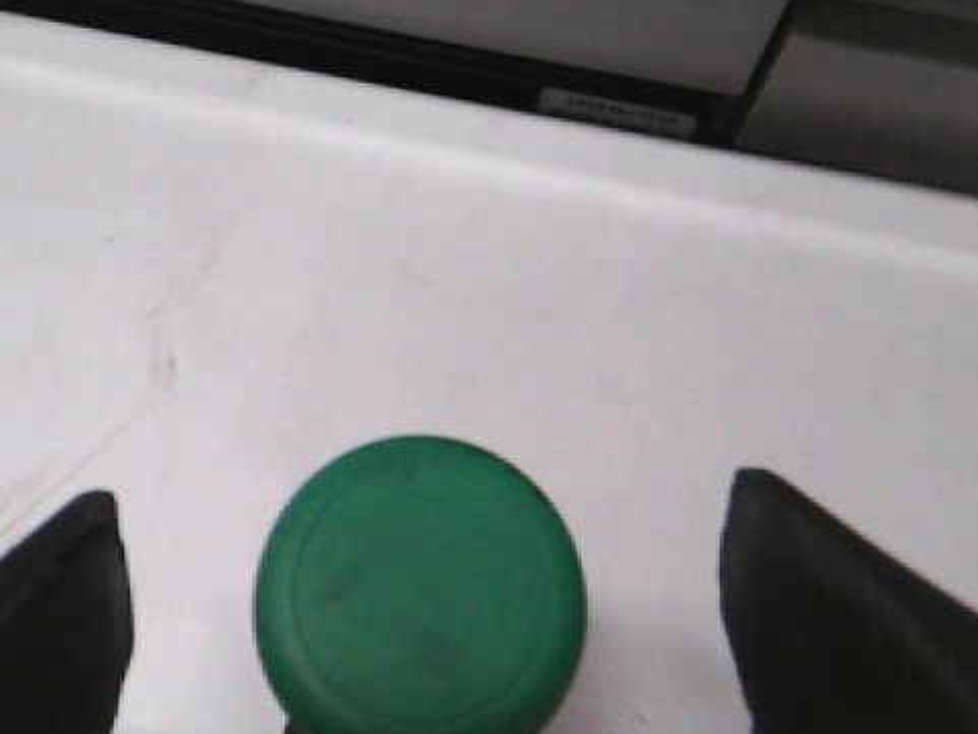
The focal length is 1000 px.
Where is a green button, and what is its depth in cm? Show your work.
Location: (419, 596)
Edge pixels: (253, 615), (586, 615)
Span in pixels = 586 − 253 = 333 px
Physical span ≈ 3.8 cm
Depth = focal length × physical span ÷ span in pixels = 1000 × 3.8 ÷ 333 = 11.4 cm
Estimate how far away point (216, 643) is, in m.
0.18
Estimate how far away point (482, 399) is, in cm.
21.0
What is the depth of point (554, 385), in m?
0.21
